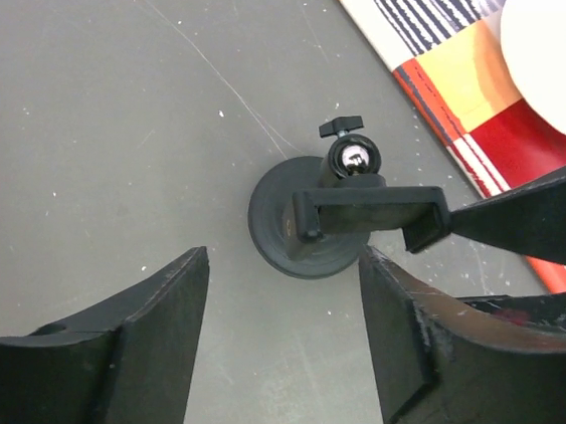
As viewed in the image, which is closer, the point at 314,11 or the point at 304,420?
the point at 304,420

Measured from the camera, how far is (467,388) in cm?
6.2

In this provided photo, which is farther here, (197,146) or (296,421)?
(197,146)

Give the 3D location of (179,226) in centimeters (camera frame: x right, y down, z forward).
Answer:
(-9.4, 1.3, 35.5)

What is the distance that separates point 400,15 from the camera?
1.313 ft

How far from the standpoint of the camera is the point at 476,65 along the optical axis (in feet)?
1.297

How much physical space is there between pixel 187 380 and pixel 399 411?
0.064m

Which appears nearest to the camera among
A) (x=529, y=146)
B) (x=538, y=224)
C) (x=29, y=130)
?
(x=538, y=224)

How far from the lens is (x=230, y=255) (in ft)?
1.161

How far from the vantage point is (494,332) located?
72mm

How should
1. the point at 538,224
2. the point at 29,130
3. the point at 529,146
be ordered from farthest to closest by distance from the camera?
the point at 529,146 → the point at 29,130 → the point at 538,224

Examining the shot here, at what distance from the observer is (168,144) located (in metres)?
0.368

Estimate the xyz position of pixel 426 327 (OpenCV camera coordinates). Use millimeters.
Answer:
(29, 23, 80)

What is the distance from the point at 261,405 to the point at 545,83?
398 mm

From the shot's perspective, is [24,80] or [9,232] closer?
[9,232]

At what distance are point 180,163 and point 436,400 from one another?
0.326 m

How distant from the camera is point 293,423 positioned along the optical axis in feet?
1.093

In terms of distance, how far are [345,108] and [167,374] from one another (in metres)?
0.332

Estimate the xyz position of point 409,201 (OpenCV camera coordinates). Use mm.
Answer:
(56, -5, 175)

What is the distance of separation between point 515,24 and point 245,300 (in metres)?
0.366

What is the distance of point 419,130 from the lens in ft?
1.271

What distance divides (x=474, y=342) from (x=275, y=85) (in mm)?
355

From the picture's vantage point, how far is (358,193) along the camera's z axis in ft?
0.567
